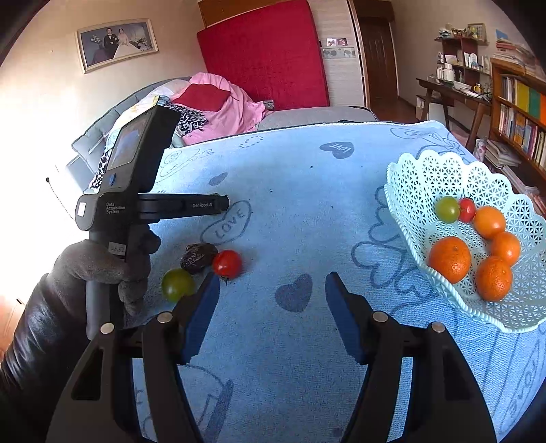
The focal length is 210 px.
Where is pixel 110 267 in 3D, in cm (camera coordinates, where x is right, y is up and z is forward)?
(-11.8, -3.2, 11.9)

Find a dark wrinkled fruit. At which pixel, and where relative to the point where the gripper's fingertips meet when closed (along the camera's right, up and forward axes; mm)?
(198, 257), offset (-68, 5, 57)

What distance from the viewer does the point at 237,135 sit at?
52.7 cm

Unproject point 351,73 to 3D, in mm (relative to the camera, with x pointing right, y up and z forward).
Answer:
(1199, 2220, 2341)

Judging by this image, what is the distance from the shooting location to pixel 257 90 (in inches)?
103.07

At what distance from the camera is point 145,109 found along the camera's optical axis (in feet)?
3.701

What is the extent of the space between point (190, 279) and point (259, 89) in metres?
3.133

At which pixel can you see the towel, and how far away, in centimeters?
(307, 204), 24.9 centimeters

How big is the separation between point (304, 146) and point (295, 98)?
271.2 cm

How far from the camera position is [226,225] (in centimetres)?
25.6

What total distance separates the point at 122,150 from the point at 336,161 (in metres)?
0.289

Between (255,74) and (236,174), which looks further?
(255,74)

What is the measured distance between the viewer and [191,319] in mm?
75

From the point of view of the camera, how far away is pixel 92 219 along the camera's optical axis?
0.336ft

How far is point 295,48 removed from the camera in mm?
2058

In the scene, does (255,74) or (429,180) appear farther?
(255,74)

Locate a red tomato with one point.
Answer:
(467, 210)

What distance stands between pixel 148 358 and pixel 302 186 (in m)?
0.260

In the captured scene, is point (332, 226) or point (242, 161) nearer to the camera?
point (332, 226)

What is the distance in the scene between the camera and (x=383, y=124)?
15.81 inches

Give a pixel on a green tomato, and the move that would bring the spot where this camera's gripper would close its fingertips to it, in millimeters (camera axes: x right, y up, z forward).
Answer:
[447, 210], offset (180, 50, 28)

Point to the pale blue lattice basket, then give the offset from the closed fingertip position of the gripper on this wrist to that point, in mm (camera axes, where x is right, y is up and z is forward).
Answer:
(444, 164), offset (204, 107, 48)
